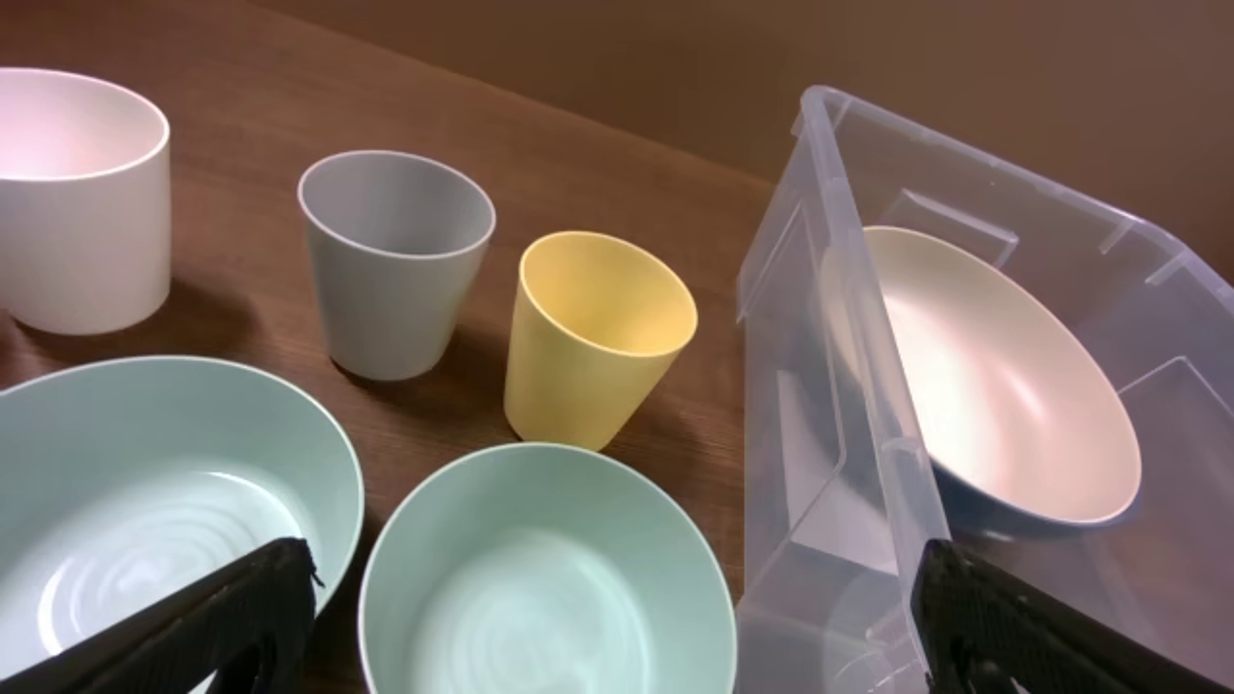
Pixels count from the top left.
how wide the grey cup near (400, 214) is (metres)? Around 0.069 m across.
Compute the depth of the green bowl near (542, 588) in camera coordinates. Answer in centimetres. I'd say 24.3 cm.
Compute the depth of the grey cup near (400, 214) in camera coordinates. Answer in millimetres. 294 mm or so.
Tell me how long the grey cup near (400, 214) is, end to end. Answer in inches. Estimated 3.9 in.
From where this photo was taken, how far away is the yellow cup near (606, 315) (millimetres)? That's 302 mm.
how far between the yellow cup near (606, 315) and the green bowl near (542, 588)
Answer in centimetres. Roughly 12.6 cm.
